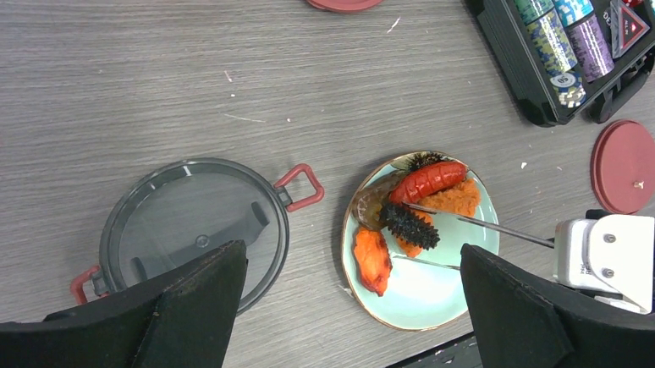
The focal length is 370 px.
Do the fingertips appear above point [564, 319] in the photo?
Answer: Yes
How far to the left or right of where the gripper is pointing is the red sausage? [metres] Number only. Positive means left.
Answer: -0.084
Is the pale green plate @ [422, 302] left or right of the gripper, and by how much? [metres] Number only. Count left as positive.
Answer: -0.076
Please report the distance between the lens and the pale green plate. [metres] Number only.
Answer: 0.418
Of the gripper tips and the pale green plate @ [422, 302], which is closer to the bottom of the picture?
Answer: The pale green plate @ [422, 302]
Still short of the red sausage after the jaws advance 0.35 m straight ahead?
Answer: No
